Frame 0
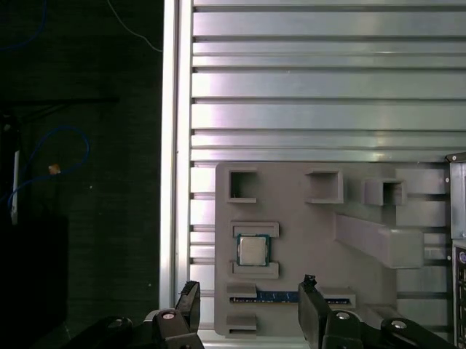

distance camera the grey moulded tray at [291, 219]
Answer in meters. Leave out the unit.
0.349
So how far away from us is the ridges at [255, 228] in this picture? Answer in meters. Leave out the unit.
0.341
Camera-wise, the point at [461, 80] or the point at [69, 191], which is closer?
point at [461, 80]
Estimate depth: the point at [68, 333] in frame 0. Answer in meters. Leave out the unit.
1.210
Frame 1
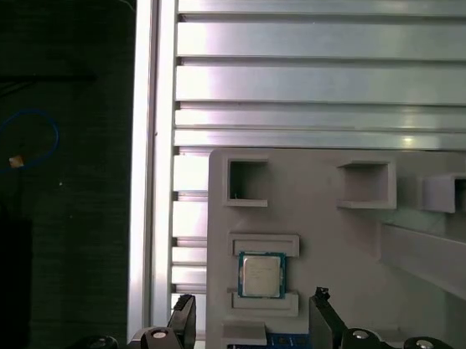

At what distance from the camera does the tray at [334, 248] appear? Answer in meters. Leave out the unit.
0.279
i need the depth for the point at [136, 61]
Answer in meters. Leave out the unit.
0.296
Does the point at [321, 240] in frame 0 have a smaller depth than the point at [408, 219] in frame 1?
No.
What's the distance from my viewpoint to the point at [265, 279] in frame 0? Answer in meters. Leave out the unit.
0.347
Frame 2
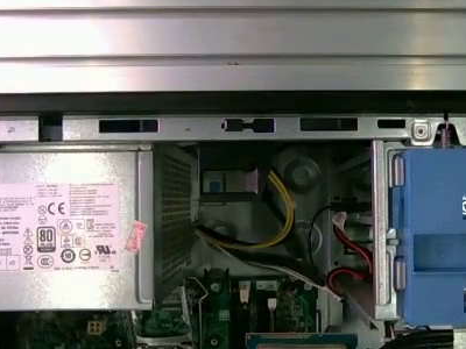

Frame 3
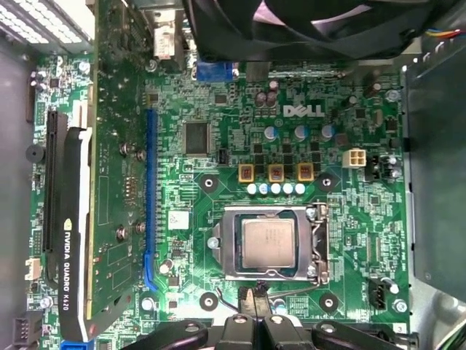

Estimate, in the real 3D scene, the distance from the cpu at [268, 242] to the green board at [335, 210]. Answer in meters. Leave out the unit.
0.048
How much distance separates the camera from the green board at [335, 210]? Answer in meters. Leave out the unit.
0.183
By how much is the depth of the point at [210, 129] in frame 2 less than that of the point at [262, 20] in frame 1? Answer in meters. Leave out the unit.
0.081
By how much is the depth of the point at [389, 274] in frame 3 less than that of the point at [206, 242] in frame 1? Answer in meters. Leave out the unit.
0.109
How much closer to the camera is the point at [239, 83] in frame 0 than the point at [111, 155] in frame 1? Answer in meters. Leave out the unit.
0.804
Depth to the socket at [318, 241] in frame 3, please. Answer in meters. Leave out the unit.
0.181
